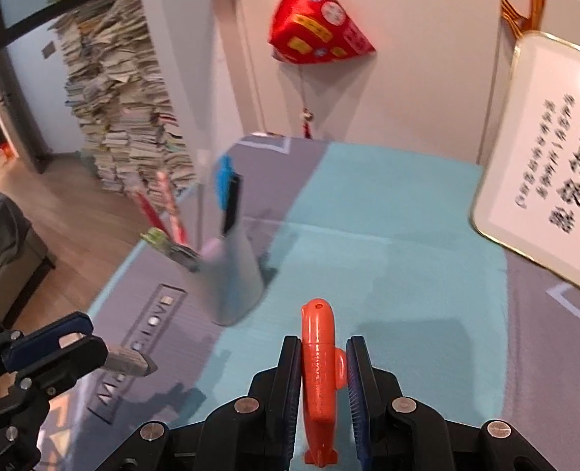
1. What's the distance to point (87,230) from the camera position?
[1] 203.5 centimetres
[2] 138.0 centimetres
2
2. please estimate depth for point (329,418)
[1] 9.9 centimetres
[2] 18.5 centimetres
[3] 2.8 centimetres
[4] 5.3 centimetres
1
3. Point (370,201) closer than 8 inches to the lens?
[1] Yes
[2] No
2
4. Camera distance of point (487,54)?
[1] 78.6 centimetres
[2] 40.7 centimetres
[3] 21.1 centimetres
2
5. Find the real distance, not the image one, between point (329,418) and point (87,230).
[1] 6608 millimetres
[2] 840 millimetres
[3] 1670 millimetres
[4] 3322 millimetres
3
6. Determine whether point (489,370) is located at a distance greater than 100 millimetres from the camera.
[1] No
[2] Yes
2
